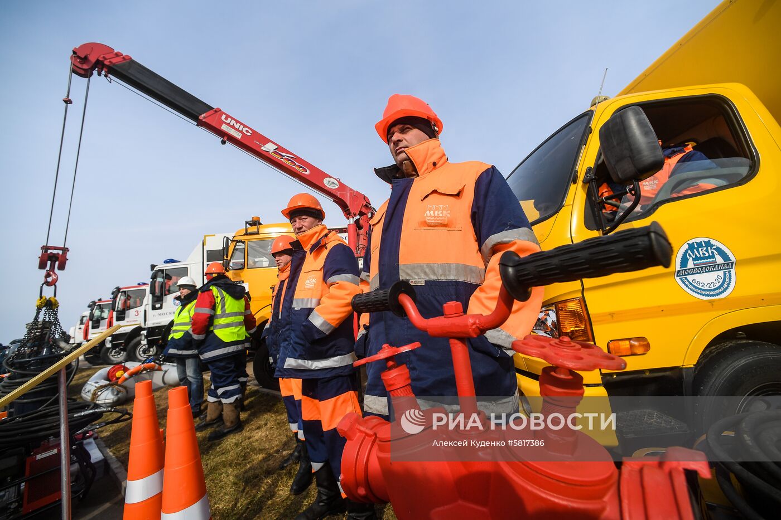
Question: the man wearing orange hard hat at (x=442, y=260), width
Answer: 53.5 cm

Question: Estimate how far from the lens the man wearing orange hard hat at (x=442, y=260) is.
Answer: 108.3 cm

